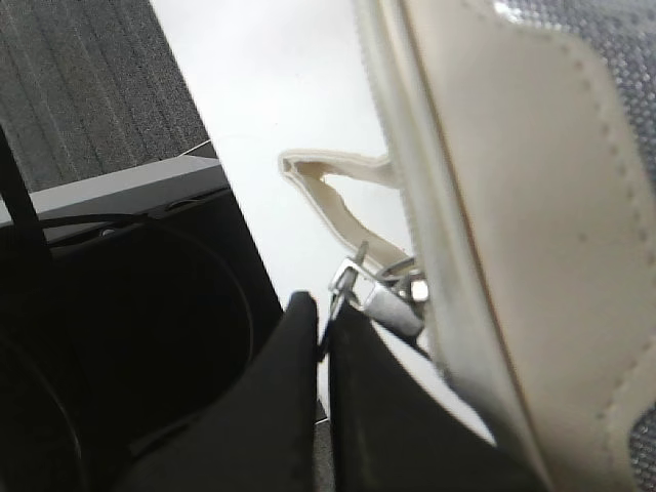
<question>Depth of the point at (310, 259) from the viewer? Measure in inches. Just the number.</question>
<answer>8.9</answer>
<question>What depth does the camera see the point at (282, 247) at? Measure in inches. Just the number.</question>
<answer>9.1</answer>
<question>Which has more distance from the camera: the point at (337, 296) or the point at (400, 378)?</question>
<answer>point at (337, 296)</answer>
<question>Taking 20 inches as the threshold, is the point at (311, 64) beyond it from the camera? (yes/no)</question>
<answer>no</answer>
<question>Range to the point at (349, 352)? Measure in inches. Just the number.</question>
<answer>3.5</answer>
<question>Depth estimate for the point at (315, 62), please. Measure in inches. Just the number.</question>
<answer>8.7</answer>
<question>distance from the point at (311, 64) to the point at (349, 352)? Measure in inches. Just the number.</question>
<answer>6.4</answer>
